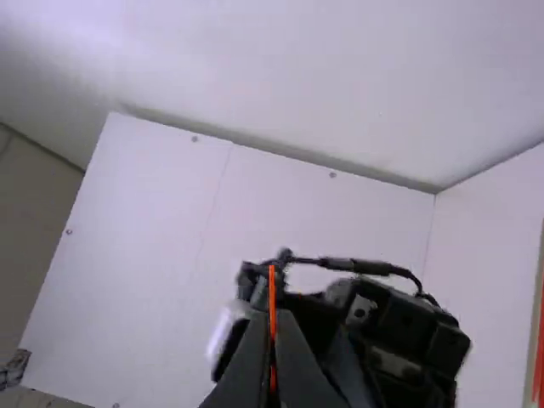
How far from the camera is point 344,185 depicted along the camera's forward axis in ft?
3.12

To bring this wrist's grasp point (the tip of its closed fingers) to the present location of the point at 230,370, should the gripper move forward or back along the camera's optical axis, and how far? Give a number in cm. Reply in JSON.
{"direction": "back", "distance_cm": 3.2}

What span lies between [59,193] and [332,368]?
2.13 meters

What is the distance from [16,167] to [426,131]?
1776 millimetres

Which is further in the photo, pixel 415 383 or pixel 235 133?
pixel 235 133

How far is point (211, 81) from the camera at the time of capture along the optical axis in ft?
2.44

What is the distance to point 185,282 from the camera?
34.74 inches

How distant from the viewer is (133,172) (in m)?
0.94

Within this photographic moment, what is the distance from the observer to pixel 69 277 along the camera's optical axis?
0.88 m

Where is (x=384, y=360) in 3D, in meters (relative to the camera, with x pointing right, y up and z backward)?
(0.058, -0.080, -0.173)

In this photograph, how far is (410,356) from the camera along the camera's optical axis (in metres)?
0.18

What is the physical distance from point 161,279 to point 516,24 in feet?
2.85

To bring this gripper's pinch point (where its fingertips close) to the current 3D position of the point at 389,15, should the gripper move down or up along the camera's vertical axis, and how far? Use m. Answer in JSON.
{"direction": "up", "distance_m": 0.304}

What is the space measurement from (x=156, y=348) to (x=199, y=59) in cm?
69.9

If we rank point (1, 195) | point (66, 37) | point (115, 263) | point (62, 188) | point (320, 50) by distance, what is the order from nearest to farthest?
point (320, 50) < point (66, 37) < point (115, 263) < point (1, 195) < point (62, 188)

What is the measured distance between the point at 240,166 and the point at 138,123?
0.33 m

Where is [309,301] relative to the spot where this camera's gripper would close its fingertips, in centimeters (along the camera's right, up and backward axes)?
(2.2, -2.3, -11.2)

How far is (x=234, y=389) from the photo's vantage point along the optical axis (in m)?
0.06

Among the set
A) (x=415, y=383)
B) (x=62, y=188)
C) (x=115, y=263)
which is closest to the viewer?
(x=415, y=383)

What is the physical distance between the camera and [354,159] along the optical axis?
2.963 ft

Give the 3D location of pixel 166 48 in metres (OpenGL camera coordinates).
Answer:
(-0.220, 0.327, -0.680)

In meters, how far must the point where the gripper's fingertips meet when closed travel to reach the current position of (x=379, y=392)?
0.09

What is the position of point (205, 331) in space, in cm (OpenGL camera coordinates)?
(-17.5, -31.7, -85.7)

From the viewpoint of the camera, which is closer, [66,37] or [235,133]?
[66,37]

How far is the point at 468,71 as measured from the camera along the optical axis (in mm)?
516

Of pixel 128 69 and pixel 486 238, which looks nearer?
pixel 486 238

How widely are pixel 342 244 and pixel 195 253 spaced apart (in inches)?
15.66
